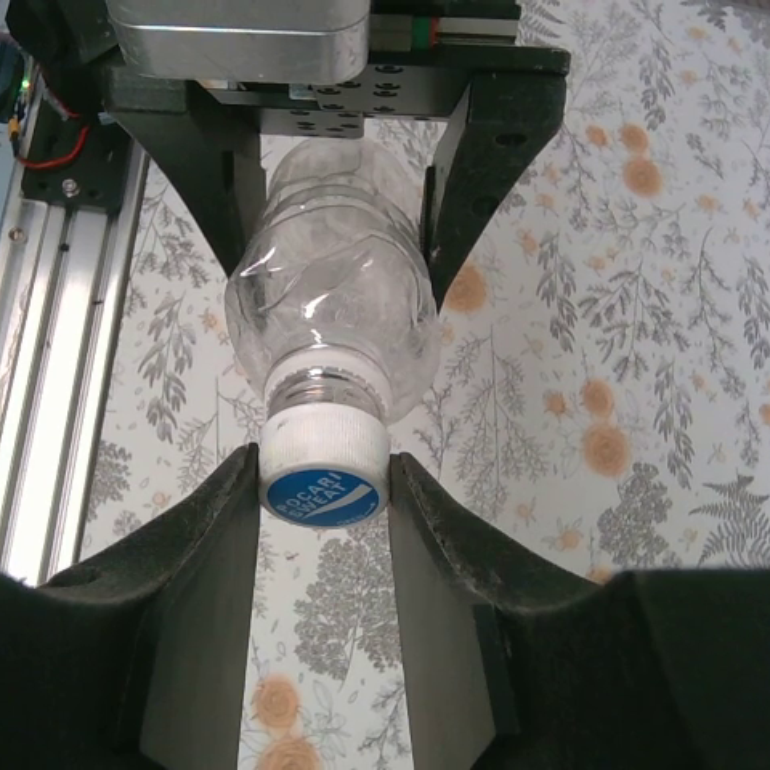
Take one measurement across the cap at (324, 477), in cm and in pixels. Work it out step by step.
Real size ≈ 2.9 cm
Opposite edges: (324, 403), (324, 526)
Size in pixels = 526 − 403 = 123 px
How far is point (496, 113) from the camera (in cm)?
14.5
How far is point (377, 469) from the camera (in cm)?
13.8
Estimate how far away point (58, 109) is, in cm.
46.4
